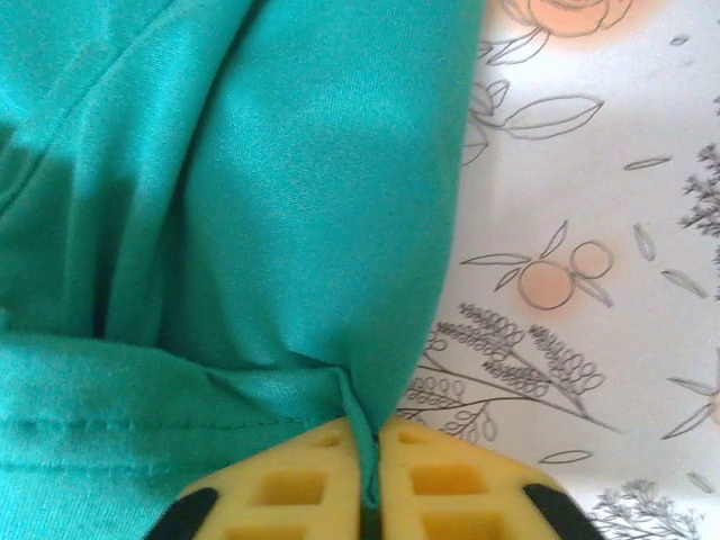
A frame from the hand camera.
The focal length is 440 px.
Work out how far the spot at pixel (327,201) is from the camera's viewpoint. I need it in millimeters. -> Looking through the camera, the spot at pixel (327,201) is about 95 millimeters away.
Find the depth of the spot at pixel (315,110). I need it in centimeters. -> Relative to the camera, the spot at pixel (315,110) sits at a depth of 9.6 centimeters.
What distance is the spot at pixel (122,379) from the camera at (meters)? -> The estimated depth of the spot at pixel (122,379) from the camera is 0.092 meters.
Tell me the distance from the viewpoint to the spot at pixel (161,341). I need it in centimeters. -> The spot at pixel (161,341) lies at roughly 10.4 centimeters from the camera.
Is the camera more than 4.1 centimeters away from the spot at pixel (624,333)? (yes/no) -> Yes
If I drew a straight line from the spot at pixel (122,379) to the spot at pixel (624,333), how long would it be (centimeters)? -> distance from the spot at pixel (122,379) to the spot at pixel (624,333) is roughly 10.8 centimeters
